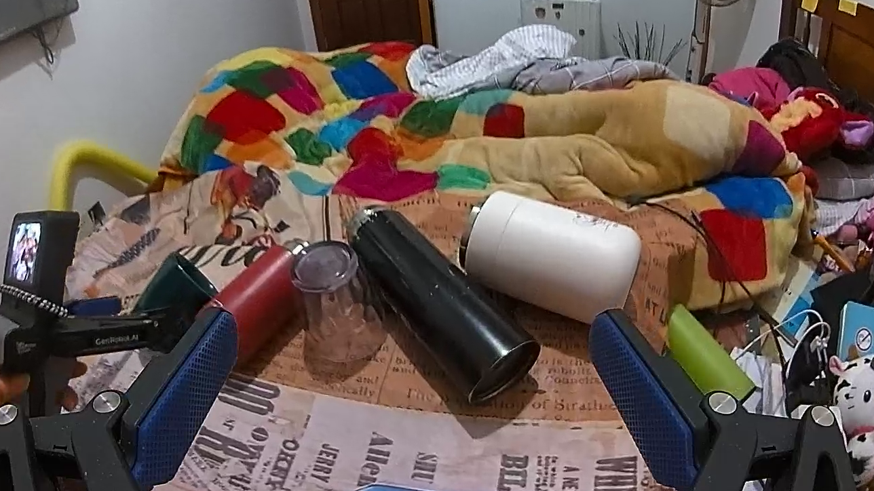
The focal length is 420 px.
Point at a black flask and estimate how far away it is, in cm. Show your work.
Position in the image: (444, 298)
Endpoints: (407, 322), (466, 275)
Apparent size = sqrt((466 - 407)^2 + (322 - 275)^2) = 75 px
Physical size: about 5.7 cm
Distance = focal length * physical size / apparent size = 420 * 5.7 / 75 = 31.9 cm
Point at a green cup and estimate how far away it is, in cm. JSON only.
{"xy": [179, 287], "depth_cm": 33.7}
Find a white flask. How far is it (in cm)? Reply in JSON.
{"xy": [552, 253], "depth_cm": 29.9}
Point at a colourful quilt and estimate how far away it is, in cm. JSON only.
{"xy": [423, 128], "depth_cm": 83.9}
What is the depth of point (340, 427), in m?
0.280
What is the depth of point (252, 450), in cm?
26.6
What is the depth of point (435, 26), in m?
2.091
